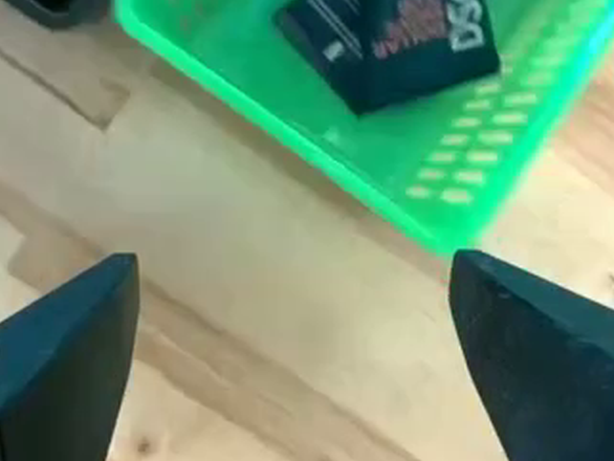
- If the left side of the image is trimmed away right up to the gripper, is the dark tube at [416, 21] removed?
- no
- Would the part of the green basket at [429, 196] be in the half of this photo touching the neighbouring image if the neighbour went on the right?
- yes
